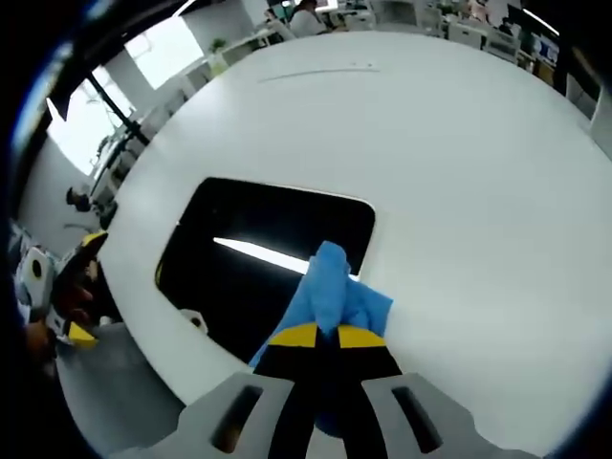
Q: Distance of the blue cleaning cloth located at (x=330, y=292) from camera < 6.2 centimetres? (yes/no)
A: no
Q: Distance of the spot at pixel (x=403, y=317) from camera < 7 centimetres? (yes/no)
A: no
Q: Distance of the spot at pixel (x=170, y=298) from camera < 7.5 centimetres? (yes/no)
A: no
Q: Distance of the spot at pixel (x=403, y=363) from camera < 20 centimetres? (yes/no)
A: yes
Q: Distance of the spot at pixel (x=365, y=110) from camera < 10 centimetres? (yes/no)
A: no
